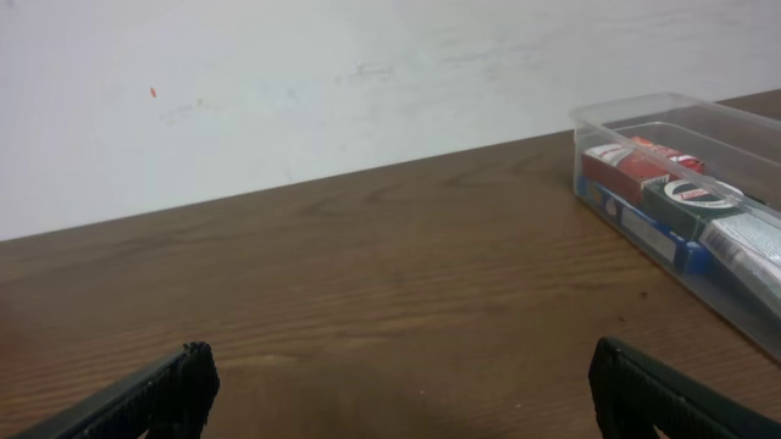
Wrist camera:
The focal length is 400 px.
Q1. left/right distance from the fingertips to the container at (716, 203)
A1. Probably 10.5 inches to the right.

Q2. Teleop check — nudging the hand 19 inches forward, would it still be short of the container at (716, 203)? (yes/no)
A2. no

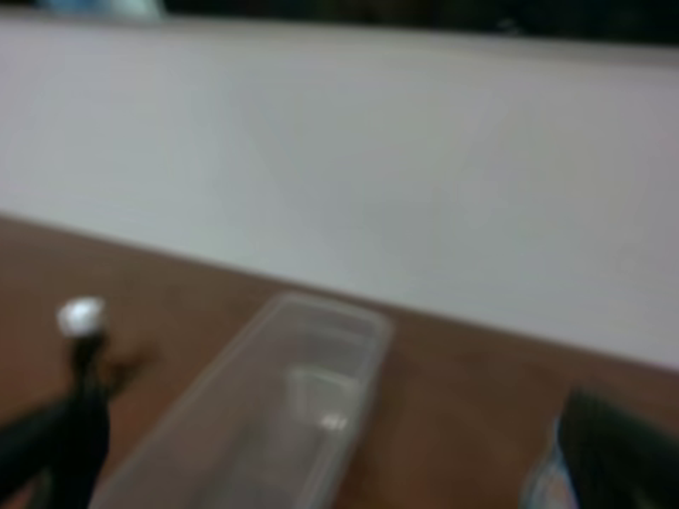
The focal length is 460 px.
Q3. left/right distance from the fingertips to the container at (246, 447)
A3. Probably 3.3 inches to the left.

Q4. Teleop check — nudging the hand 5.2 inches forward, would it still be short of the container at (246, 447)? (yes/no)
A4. yes

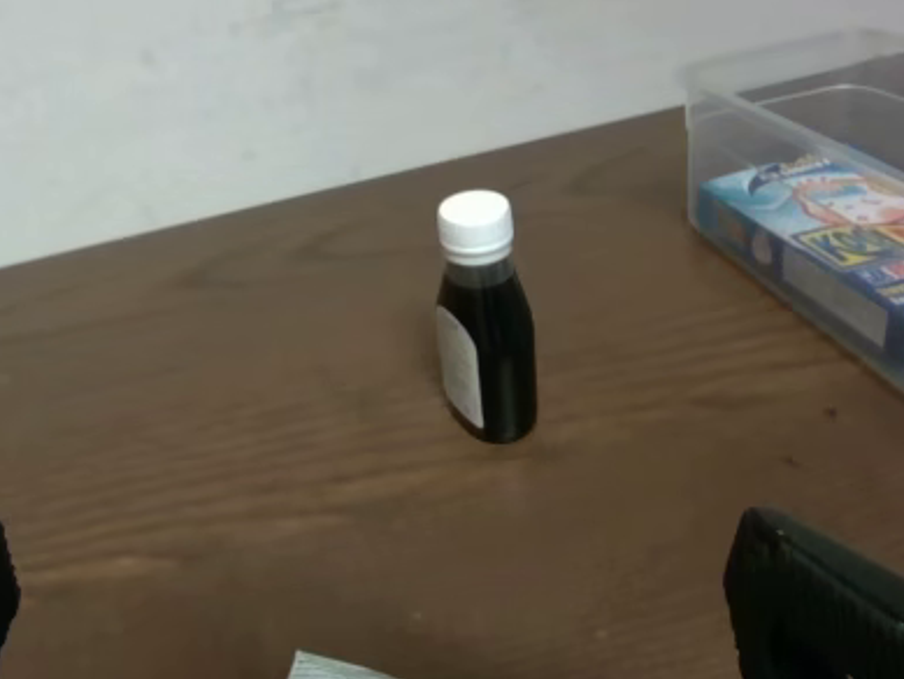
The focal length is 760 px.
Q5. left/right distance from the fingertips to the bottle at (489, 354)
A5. Probably 2.3 inches to the right.

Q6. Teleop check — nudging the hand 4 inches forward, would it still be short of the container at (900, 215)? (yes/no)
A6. yes

